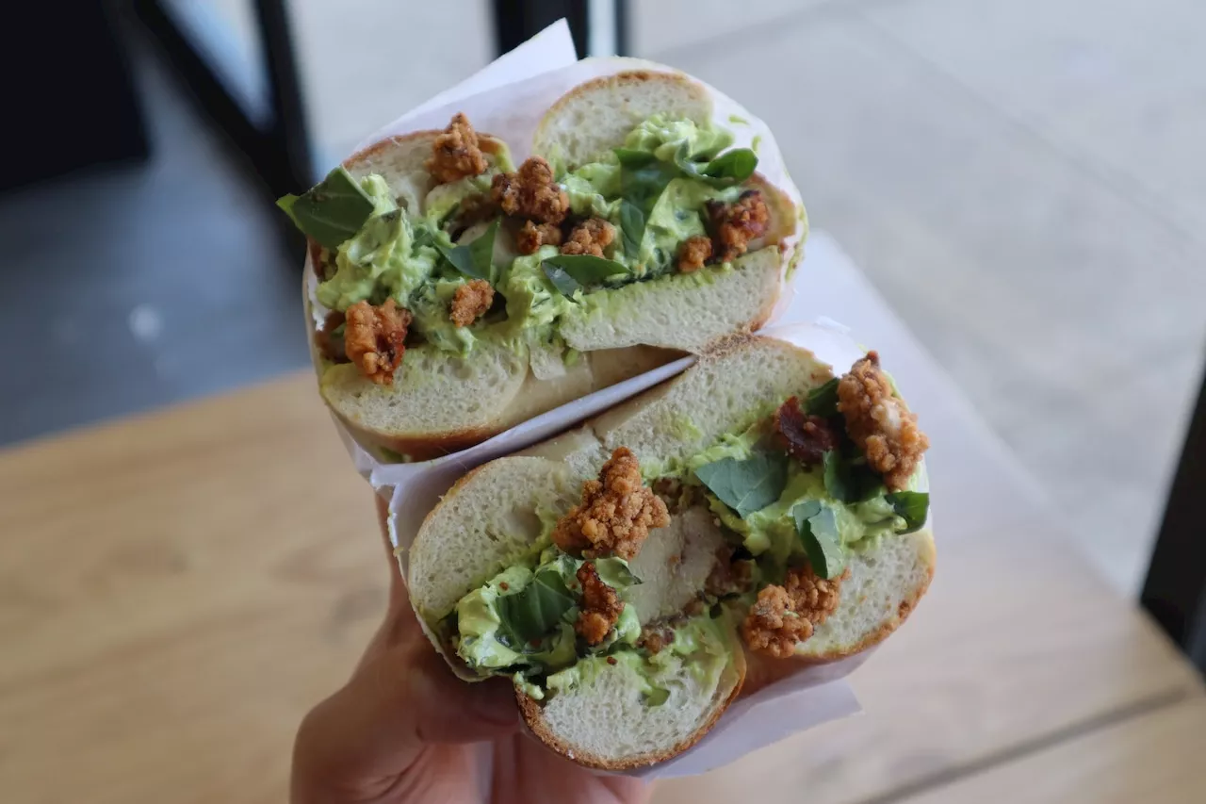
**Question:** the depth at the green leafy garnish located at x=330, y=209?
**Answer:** approx. 14in

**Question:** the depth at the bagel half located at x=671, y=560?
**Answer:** approx. 14in

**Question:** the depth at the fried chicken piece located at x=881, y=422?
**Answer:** approx. 14in

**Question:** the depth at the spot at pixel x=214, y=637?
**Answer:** approx. 19in

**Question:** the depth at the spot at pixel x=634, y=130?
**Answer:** approx. 14in

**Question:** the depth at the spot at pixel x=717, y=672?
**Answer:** approx. 14in

